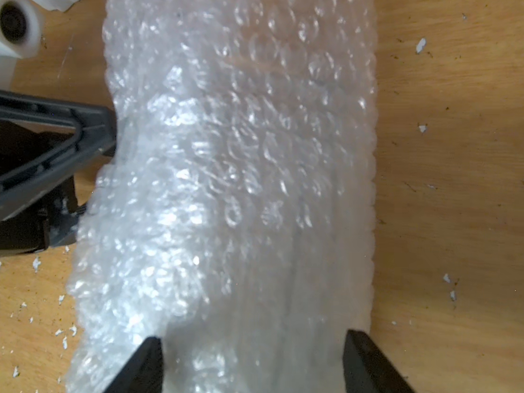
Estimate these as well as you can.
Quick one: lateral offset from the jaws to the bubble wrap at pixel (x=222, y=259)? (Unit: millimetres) left 8 mm
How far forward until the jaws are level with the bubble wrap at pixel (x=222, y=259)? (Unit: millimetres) ~15 mm
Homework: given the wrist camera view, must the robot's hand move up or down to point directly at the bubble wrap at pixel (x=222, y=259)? up
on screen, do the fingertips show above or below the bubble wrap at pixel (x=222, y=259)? below
